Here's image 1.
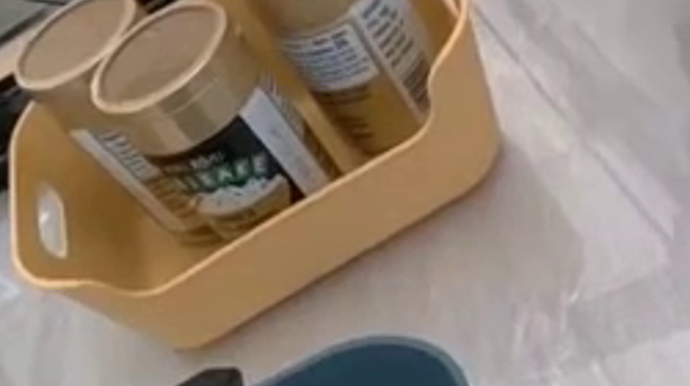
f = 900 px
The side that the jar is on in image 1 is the left.
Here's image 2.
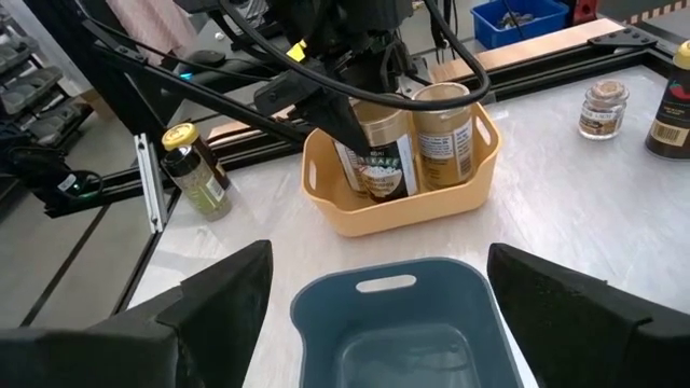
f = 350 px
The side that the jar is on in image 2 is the right.
